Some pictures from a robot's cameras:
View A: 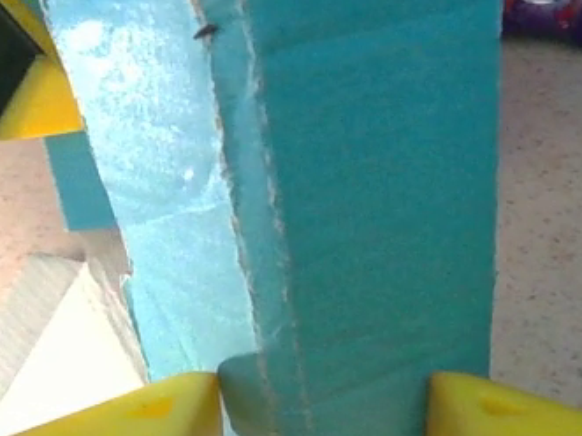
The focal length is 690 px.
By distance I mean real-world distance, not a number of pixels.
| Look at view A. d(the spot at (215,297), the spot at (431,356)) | 1.1 in |
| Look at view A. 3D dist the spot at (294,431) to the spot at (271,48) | 1.8 in |
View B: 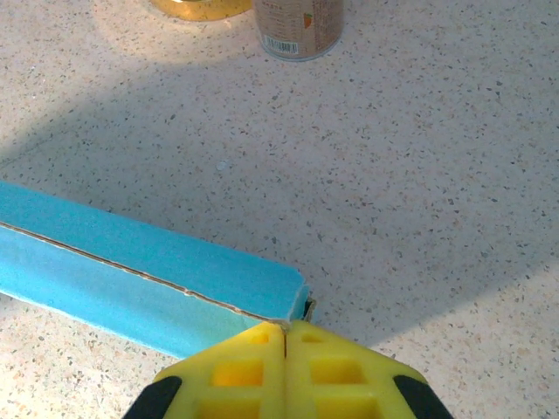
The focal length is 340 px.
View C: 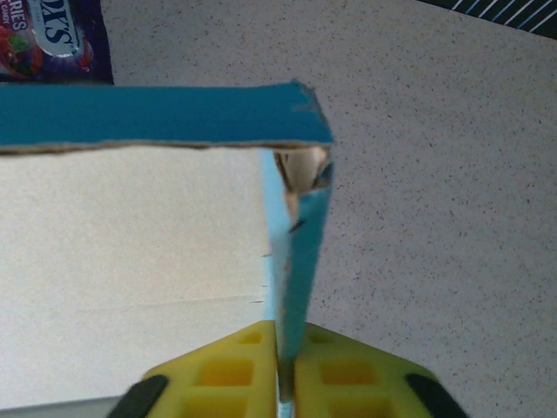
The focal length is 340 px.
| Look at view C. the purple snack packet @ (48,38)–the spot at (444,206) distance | 16.8 in |
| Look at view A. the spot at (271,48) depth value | 2.5 in |
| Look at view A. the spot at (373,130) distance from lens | 2.9 in |
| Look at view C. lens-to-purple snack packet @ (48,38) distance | 11.9 in |
